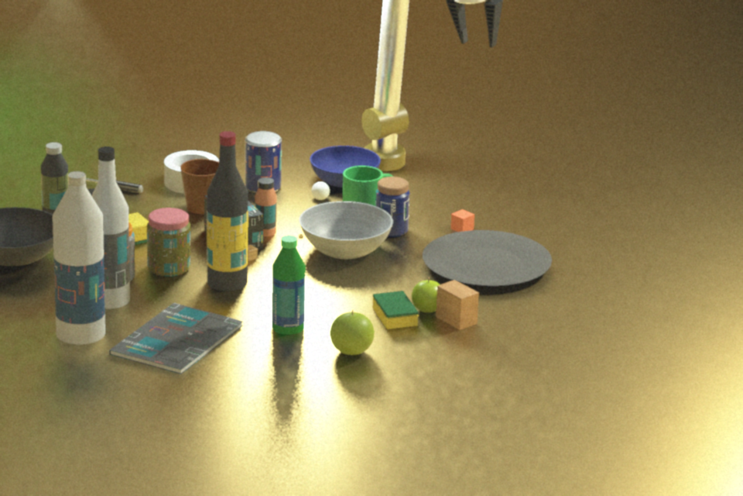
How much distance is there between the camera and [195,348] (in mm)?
4591

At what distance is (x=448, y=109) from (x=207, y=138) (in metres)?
0.555

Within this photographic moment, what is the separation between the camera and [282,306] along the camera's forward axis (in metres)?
4.648

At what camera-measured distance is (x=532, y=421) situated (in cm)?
439.9

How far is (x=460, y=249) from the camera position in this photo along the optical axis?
500.6 centimetres

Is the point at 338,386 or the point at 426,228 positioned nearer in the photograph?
the point at 338,386

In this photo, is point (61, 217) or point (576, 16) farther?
point (576, 16)

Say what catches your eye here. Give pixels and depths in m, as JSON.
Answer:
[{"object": "bottle", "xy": [227, 222], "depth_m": 4.766}, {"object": "cup", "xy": [197, 182], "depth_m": 5.098}]

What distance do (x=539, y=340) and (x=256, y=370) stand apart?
1.726 ft

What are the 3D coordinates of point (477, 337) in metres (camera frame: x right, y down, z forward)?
(0.192, 0.162, 4.678)

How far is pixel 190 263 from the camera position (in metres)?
4.928

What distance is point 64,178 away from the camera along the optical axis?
508.7 cm

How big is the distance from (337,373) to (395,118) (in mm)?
931

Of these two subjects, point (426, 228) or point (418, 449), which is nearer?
point (418, 449)

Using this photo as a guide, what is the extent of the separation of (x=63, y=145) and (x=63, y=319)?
90.8 centimetres

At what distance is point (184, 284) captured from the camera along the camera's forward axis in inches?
190.75

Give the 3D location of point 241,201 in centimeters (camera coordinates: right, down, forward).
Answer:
(-23.9, -8.6, 476.1)

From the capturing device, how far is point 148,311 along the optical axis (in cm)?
474.1
